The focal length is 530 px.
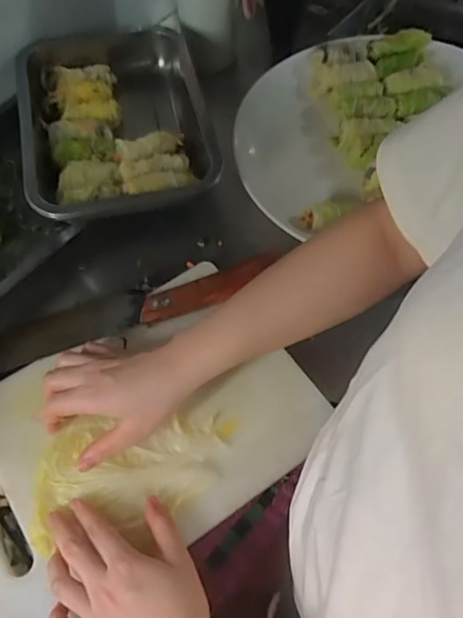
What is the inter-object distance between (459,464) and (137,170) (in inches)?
17.10

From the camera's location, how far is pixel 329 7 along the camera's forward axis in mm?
892

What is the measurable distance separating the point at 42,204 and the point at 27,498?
259 mm

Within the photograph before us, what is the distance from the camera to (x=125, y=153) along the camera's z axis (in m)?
0.555

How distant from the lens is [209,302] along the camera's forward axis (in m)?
0.488

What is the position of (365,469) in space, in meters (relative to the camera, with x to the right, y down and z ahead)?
(0.069, 0.084, 0.274)

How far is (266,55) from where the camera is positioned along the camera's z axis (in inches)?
27.92

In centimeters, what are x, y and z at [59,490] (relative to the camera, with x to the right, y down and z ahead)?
(-14.2, 14.9, 42.4)

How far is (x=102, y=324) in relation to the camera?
1.637 feet

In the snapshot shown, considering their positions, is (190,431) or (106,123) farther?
(106,123)

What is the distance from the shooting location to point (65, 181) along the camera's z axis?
0.529m

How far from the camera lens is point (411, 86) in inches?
25.18

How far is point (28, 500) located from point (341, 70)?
22.61 inches

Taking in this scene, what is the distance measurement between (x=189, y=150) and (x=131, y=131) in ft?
0.388

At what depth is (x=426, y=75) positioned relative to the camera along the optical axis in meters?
0.637

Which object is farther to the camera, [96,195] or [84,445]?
[96,195]

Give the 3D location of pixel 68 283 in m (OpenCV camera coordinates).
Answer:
(-0.180, -0.028, 0.579)

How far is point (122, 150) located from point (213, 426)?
303mm

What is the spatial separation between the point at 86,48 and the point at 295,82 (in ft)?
0.814

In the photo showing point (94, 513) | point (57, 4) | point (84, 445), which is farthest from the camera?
point (57, 4)

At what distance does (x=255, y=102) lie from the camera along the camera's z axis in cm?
59.7

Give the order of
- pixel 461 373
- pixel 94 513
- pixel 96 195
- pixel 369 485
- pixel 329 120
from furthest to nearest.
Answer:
pixel 329 120 > pixel 96 195 > pixel 94 513 > pixel 369 485 > pixel 461 373

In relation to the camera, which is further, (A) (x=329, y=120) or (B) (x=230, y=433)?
(A) (x=329, y=120)
